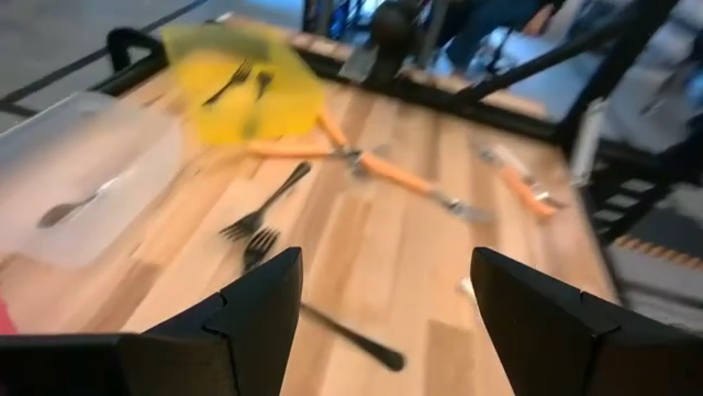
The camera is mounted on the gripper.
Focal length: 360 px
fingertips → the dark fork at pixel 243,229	31.4 centimetres
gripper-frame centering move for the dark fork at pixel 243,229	left by 13.5 centimetres, down by 10.8 centimetres
